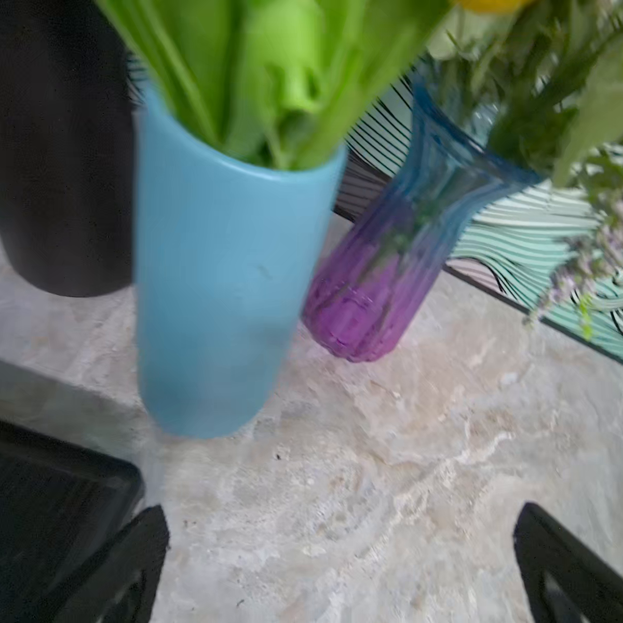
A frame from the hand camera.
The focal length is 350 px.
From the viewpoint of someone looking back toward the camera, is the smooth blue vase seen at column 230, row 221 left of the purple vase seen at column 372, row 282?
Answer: no
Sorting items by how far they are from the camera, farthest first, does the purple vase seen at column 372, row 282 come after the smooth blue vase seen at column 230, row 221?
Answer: no
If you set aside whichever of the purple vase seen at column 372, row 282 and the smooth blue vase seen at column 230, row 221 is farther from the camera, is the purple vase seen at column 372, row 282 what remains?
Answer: no
